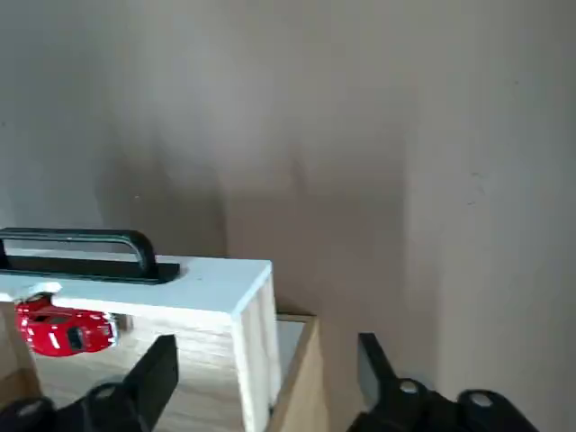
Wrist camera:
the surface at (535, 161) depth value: 30.5 cm
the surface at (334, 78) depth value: 32.7 cm
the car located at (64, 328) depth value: 26.1 cm
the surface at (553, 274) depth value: 33.2 cm
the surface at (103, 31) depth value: 37.1 cm
